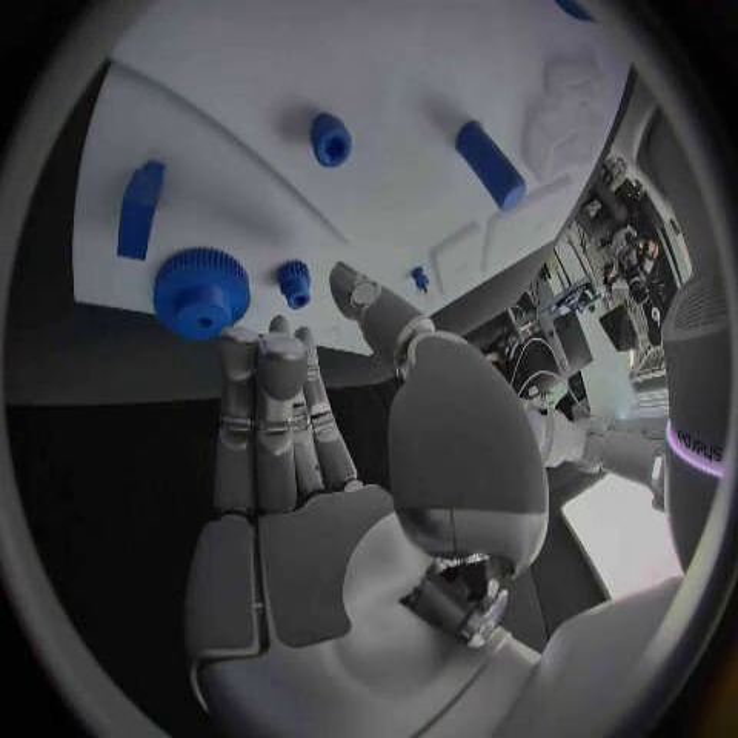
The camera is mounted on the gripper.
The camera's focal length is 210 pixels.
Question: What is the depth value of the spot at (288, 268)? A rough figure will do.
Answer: It's 123 mm away.

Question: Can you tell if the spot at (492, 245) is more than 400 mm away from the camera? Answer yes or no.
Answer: no

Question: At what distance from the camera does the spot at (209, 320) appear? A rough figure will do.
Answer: Its depth is about 105 mm.

